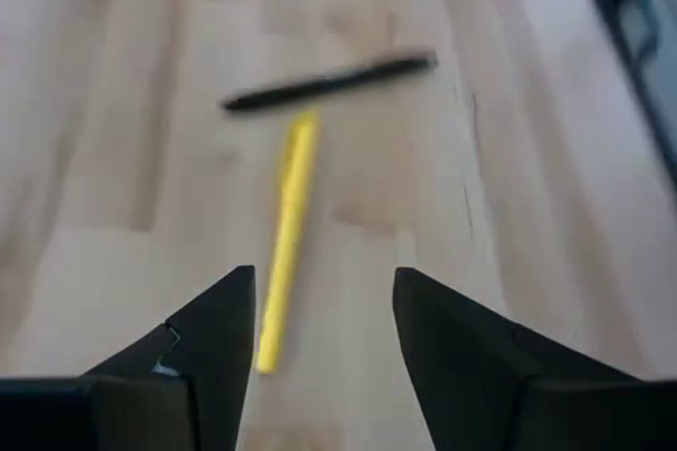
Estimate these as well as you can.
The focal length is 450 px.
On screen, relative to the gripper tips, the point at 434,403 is lower.
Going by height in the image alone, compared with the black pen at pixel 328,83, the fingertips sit lower.
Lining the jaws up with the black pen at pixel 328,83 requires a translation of 0.015 m to the right and 0.035 m up.
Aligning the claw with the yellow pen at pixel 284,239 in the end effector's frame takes 0.011 m to the left and 0.030 m down.
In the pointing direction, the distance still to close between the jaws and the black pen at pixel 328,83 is 0.174 m.
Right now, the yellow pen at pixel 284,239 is 0.101 m from the gripper tips.
